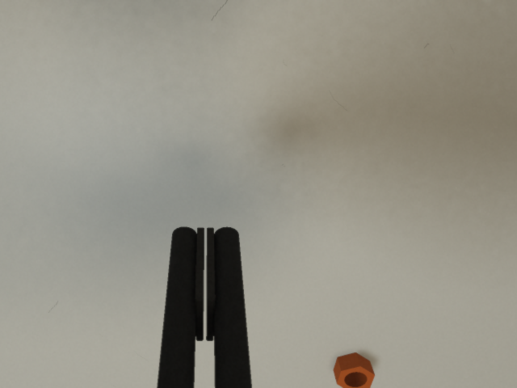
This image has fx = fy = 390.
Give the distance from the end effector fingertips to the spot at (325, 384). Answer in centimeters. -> The fingertips are 17 cm from the spot at (325, 384).
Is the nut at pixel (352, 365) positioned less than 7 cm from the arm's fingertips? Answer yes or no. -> No.
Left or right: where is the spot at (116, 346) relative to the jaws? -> Easy: left.
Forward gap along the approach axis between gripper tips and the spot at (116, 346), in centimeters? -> It's 4 cm.
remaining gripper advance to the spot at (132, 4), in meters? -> 0.09 m along the approach axis.
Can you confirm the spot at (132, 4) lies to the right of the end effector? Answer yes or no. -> No.
